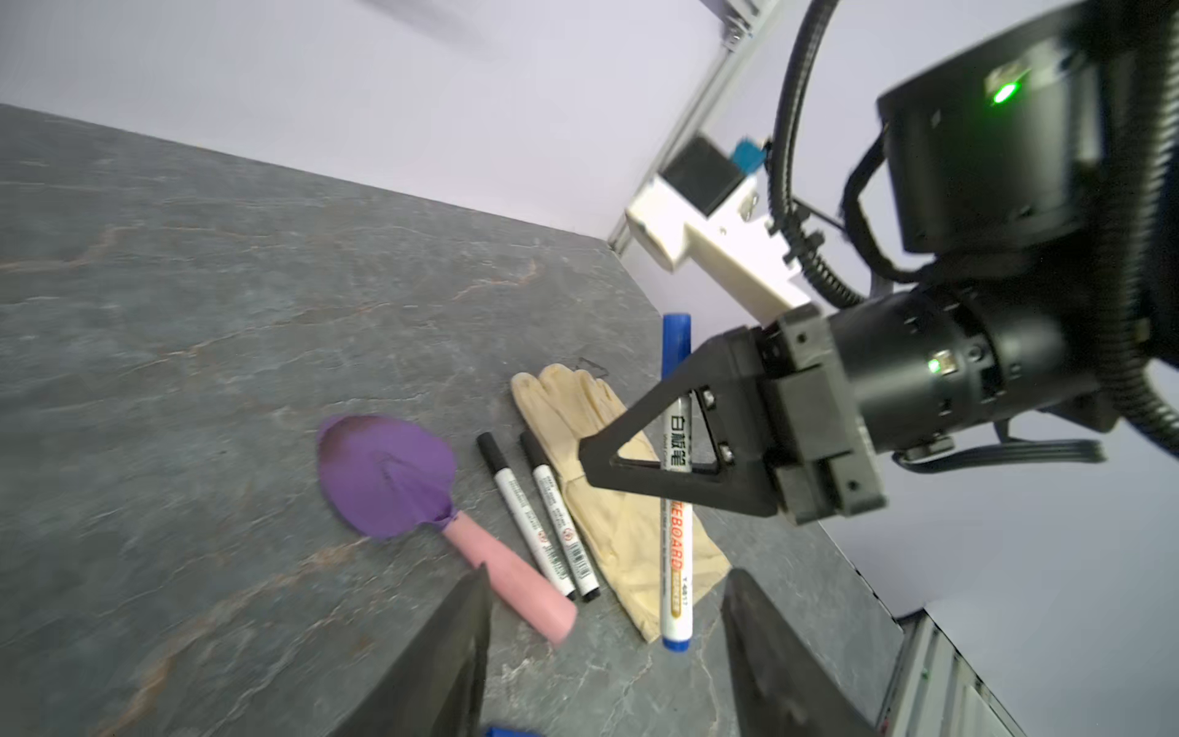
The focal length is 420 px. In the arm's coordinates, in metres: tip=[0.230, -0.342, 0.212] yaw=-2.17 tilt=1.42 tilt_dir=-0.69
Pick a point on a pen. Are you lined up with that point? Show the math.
Pen: pixel (676, 561)
Spot straight below the gripper: below the image
Gap right in the image ≈ 0.060 m
Gap up in the image ≈ 0.045 m
Image right, in the arm's axes = (cos(yaw), sin(yaw)) = (cos(-2.17), sin(-2.17)) = (-0.564, -0.826)
Image up, in the arm's axes = (-sin(yaw), cos(yaw)) = (0.826, -0.564)
Move = gap right · image right + gap up · image up = 0.060 · (-0.564, -0.826) + 0.045 · (0.826, -0.564) = (0.003, -0.075) m
Goal = tip + move = (0.230, -0.342) + (0.003, -0.075) = (0.233, -0.417) m
Distance to move = √(0.003² + (-0.075)²) = 0.075 m
Lined up (within 0.02 m)? 0.075 ≥ 0.02, so no
